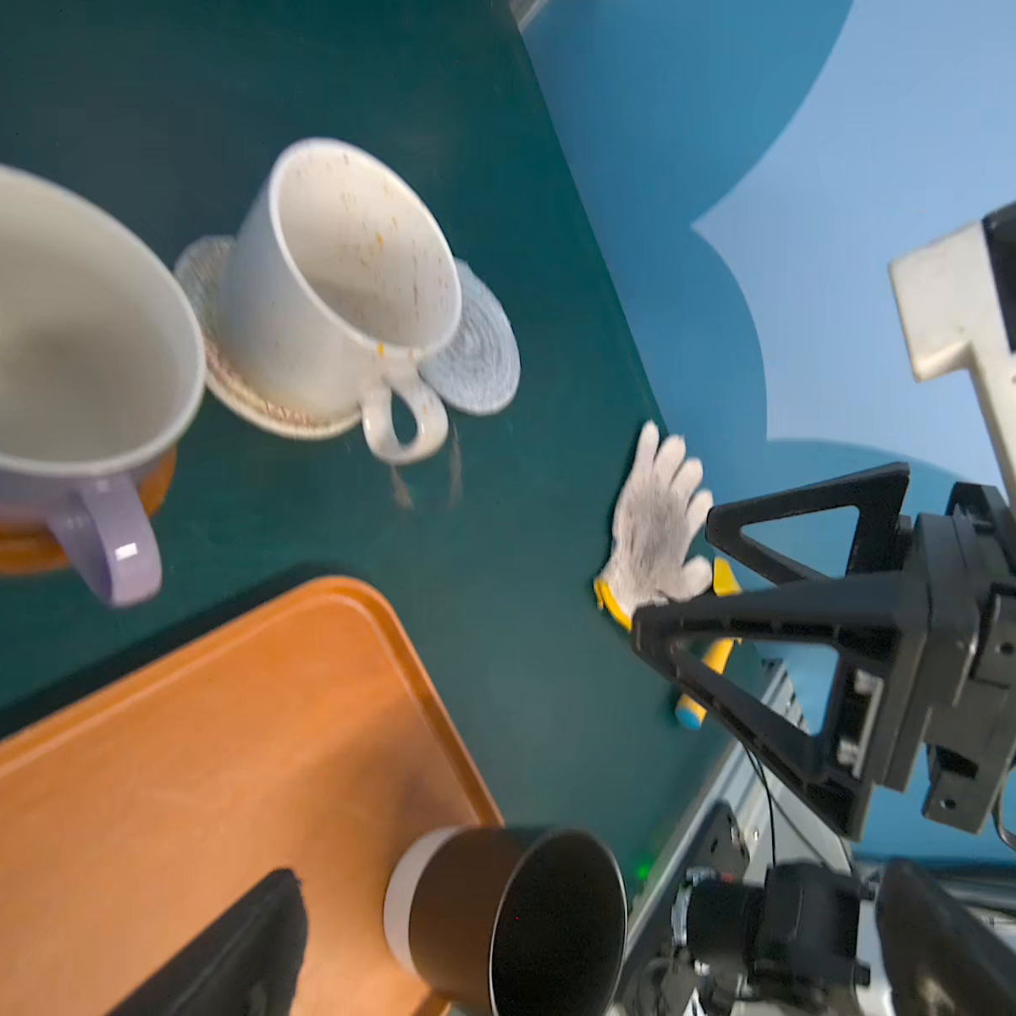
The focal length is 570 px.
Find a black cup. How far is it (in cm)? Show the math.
Pixel: (530, 922)
Edge pixels: (385, 922), (625, 922)
Span in pixels = 625 - 385 = 240 px
Real span ~ 12.3 cm
Distance from the camera = focal length * real span / span in pixels = 570 * 12.3 / 240 = 29.2 cm
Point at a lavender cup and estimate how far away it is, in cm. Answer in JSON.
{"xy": [11, 354], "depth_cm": 22.3}
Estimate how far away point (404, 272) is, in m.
0.300
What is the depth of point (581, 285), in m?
0.534
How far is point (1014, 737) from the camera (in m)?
0.138
